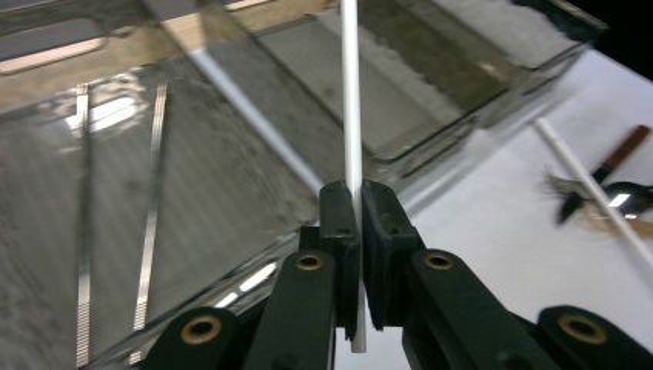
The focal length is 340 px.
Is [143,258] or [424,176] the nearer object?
[143,258]

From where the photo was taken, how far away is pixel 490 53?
0.995 feet

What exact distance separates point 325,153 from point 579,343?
209 millimetres

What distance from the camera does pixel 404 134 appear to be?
327mm

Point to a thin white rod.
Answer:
(350, 116)

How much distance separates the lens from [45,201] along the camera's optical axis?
239 millimetres

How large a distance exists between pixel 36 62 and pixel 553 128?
0.50 m

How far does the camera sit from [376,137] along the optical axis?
320 millimetres

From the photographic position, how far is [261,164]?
22.4cm

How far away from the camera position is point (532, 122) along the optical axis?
365mm

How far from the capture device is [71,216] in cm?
23.5

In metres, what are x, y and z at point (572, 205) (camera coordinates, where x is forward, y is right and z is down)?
(0.299, 0.222, 0.018)

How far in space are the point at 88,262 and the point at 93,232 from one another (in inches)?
0.89

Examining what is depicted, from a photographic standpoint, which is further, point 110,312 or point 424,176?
point 424,176

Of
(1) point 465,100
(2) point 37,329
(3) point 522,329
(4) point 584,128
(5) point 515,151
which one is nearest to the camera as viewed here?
(3) point 522,329

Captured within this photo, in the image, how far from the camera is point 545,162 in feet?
1.10

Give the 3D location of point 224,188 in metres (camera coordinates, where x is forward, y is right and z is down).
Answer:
(0.265, -0.081, 0.003)

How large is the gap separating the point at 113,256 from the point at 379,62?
12.35 inches
